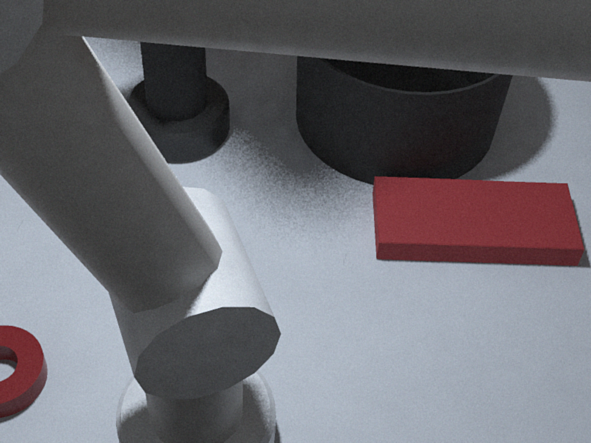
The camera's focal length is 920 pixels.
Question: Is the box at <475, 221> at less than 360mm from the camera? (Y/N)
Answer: N.

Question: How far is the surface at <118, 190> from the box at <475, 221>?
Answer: 436mm or so.

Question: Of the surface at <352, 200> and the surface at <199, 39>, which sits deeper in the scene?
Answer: The farther one is the surface at <352, 200>.

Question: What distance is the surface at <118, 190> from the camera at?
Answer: It's roughly 417mm from the lens.

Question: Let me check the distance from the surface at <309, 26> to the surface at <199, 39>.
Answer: About 43mm apart.

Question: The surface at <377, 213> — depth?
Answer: I'd estimate 787mm.

